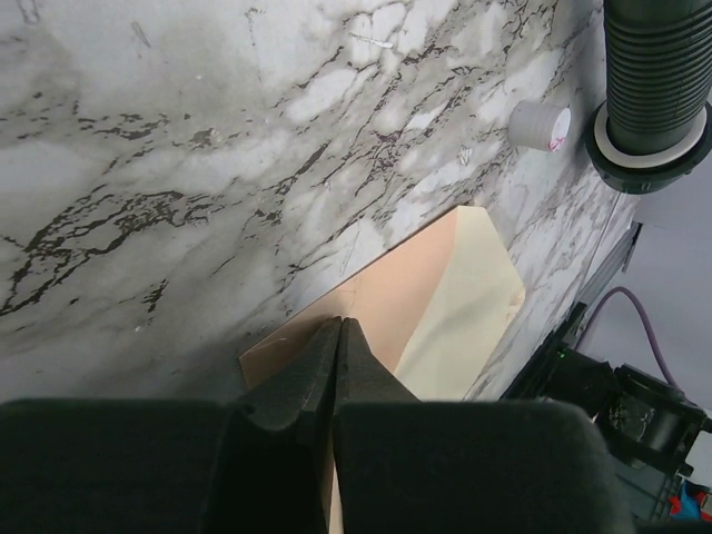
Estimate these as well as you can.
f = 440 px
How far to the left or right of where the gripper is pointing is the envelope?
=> The lateral offset of the envelope from the gripper fingertips is 1.9cm to the right.
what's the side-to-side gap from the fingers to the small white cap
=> Centering the tool tip on the small white cap calls for a sideways translation of 8.7cm to the right.
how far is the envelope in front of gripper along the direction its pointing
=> Projected onto the approach axis, the distance from the fingertips to the envelope comes to 2.4cm.
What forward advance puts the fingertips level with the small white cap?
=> The forward offset of the small white cap from the gripper's fingertips along the approach axis is 9.0cm.
